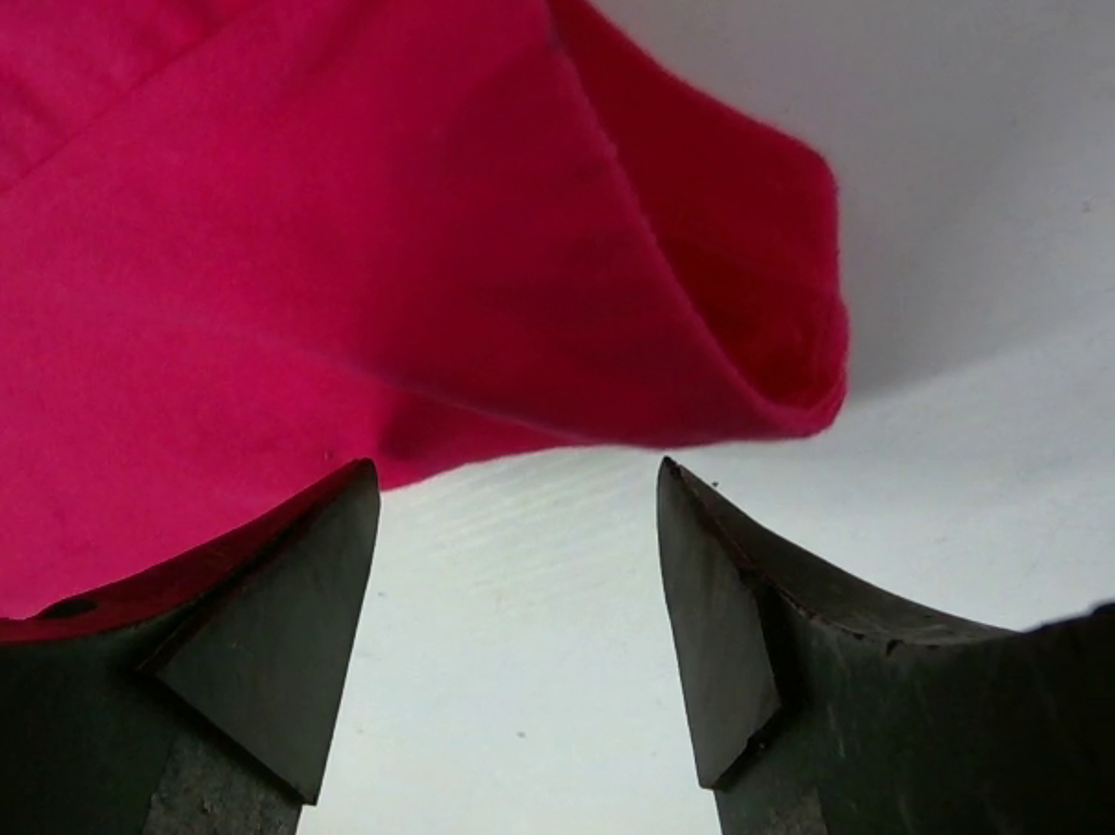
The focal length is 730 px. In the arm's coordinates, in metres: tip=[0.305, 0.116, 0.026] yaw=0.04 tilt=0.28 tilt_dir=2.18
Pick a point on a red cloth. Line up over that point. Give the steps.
Red cloth: at (297, 212)
Spot straight below the gripper: (524, 445)
Gap right in the image ~ -0.039 m
Gap up in the image ~ 0.053 m
Image right, in the arm's axes = (cos(yaw), sin(yaw)) = (cos(0.04), sin(0.04)) = (0.999, 0.040)
Image up, in the arm's axes = (-sin(yaw), cos(yaw)) = (-0.040, 0.999)
Move = gap right * image right + gap up * image up = -0.039 * (0.999, 0.040) + 0.053 * (-0.040, 0.999) = (-0.041, 0.051) m
Target = tip + move = (0.305, 0.116) + (-0.041, 0.051) = (0.264, 0.167) m
Distance to move = sqrt((-0.041)**2 + 0.051**2) = 0.065 m
Lined up to begin with (within 0.02 m)? 0.065 >= 0.02, so no
